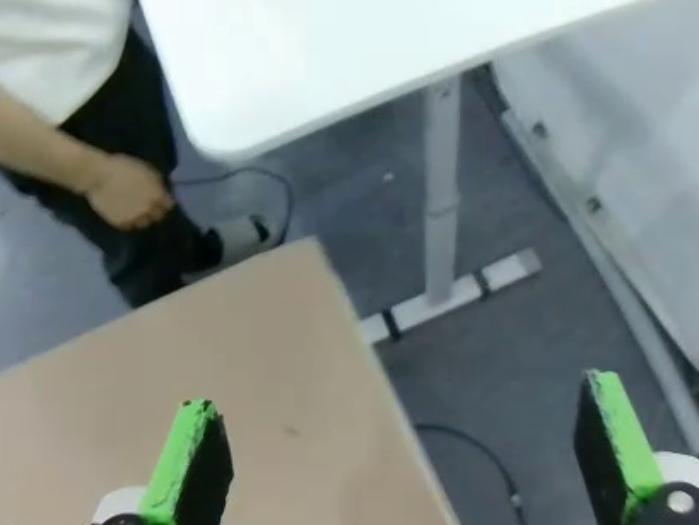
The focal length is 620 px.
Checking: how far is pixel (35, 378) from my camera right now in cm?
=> 42.6
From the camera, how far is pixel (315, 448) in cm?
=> 38.1
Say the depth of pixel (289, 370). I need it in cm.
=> 41.2
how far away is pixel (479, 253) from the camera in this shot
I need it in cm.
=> 152.5
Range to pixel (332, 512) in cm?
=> 35.8
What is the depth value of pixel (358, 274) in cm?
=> 144.5
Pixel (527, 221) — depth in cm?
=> 155.8
